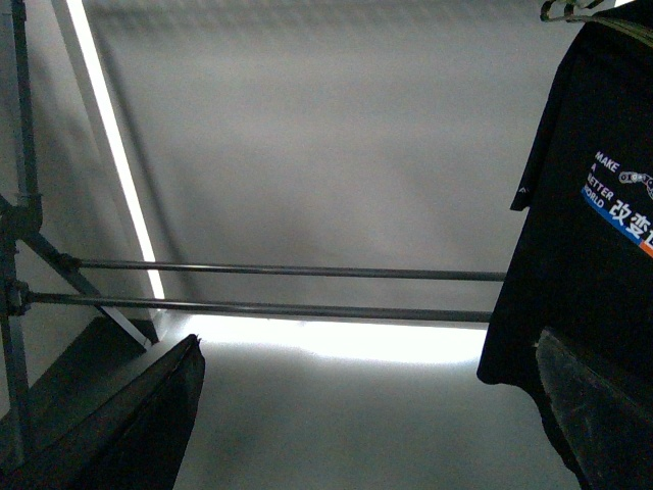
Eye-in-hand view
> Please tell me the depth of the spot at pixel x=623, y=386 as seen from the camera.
0.08 metres
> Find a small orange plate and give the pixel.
no small orange plate in this image
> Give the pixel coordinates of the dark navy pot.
not visible
